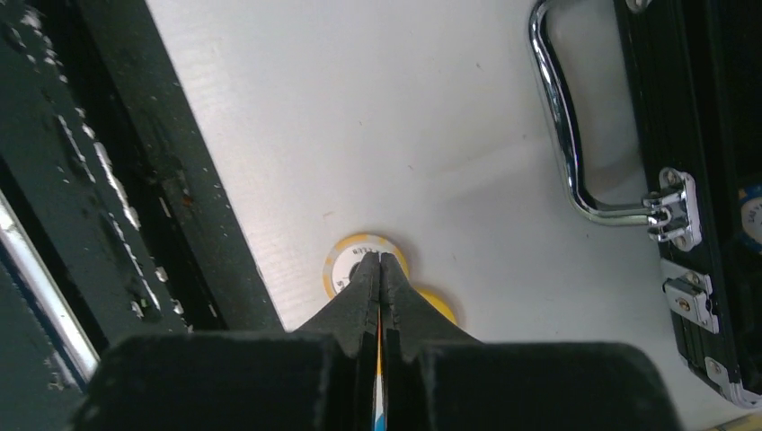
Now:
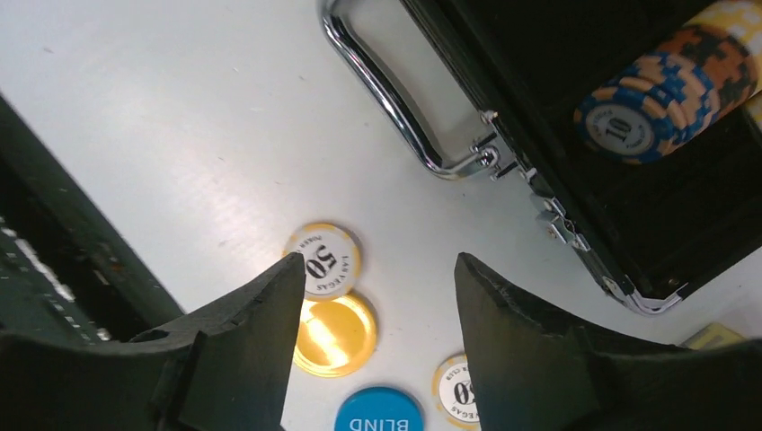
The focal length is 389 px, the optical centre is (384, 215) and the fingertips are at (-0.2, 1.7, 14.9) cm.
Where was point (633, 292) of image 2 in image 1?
[738, 382]
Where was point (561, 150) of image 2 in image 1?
[736, 232]
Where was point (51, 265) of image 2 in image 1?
[123, 182]
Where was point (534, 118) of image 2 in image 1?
[731, 195]
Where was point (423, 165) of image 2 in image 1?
[571, 202]
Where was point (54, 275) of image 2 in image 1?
[124, 194]
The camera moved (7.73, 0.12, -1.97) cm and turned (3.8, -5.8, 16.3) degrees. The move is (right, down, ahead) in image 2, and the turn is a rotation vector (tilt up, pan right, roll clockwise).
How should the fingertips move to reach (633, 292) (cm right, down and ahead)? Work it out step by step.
In image 1: (738, 382)
Lens distortion: small
With the camera's turn undone = (738, 382) rotated by (-3.8, 5.8, -16.3) degrees = (871, 306)
Shift in x = 871 - 633 = 238 px
Pixels from centre = 871 - 384 = 487 px
Depth = (focal length × move right - pixels from centre × move ahead) / shift = (389 × 7.73 - 487 × (-1.97)) / 238 = (3006.97 - (-959.39)) / 238 = 3966.36 / 238 = 16.7 cm
Right of the camera ≈ 10.9 cm
Down from the camera ≈ 3.3 cm
From the fingertips = (right, down, depth) - fingertips = (10.9, 3.3, 16.7) - (-0.2, 1.7, 14.9) = (11.1, 1.6, 1.8) cm
If I closed now, would that point be between the fingertips? no
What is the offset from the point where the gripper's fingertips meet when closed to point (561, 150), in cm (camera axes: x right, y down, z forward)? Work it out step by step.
In image 1: (736, 232)
Lens distortion: small
With the camera's turn undone = (736, 232) rotated by (-3.8, 5.8, -16.3) degrees = (806, 145)
Shift in x = 806 - 561 = 245 px
Pixels from centre = 806 - 384 = 422 px
Depth = (focal length × move right - pixels from centre × move ahead) / shift = (389 × 7.73 - 422 × (-1.97)) / 245 = (3006.97 - (-831.34)) / 245 = 3838.31 / 245 = 15.7 cm
Right of the camera = (x - centre x) × depth / focal length = (561 - 384) × 15.7 / 389 = 7.1 cm
Down from the camera = (y - centre y) × depth / focal length = (150 - 215) × 15.7 / 389 = -2.6 cm
From the fingertips = (right, down, depth) - fingertips = (7.1, -2.6, 15.7) - (-0.2, 1.7, 14.9) = (7.3, -4.3, 0.8) cm
If I closed now, would that point be between the fingertips? no
